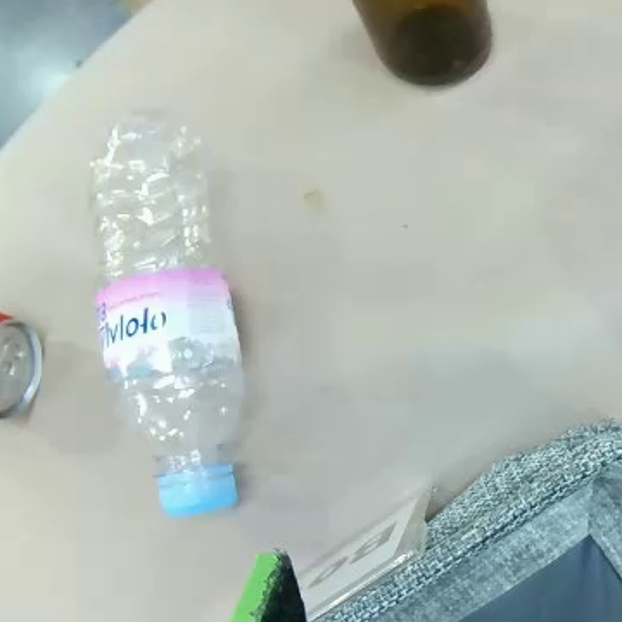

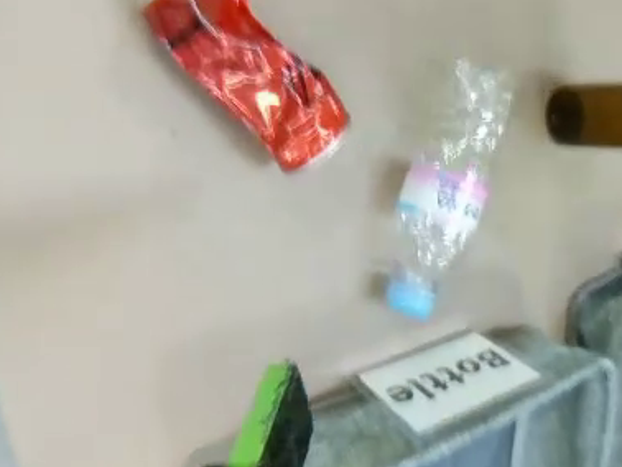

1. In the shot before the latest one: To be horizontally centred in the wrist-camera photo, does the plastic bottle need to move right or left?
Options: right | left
right
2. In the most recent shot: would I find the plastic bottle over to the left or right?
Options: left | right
right
